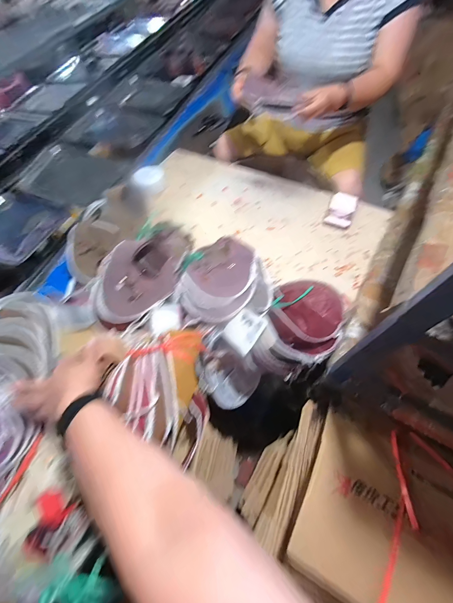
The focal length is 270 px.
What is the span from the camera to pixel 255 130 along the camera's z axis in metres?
1.148

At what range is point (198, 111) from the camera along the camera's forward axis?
1.308 m

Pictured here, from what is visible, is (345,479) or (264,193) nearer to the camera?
(345,479)

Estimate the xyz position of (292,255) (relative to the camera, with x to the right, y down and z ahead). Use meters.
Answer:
(0.195, -0.138, 0.788)

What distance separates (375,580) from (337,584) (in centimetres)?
5.3

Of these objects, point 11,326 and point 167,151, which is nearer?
point 11,326

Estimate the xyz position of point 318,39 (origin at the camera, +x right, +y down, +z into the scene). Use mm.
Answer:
(312, -892, 903)

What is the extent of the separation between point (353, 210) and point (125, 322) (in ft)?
2.616

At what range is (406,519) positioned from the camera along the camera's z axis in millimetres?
402

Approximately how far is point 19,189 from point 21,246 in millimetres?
332

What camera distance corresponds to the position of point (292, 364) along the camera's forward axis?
53.6 centimetres

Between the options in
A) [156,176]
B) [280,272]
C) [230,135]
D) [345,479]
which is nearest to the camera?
[345,479]

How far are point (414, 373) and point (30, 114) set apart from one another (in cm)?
206.1

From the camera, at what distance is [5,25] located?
1.011m

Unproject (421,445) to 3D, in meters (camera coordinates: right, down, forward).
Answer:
(0.373, 0.277, 0.508)

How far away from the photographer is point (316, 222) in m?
0.848

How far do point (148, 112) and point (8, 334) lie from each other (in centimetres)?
142.3

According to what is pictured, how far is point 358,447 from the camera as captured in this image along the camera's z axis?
0.463 m

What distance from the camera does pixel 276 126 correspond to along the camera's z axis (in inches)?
45.87

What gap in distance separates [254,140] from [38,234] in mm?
935

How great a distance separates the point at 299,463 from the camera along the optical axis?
543mm

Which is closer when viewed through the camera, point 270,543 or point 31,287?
point 270,543

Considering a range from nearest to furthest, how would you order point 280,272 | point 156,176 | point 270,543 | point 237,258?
point 270,543 < point 237,258 < point 280,272 < point 156,176
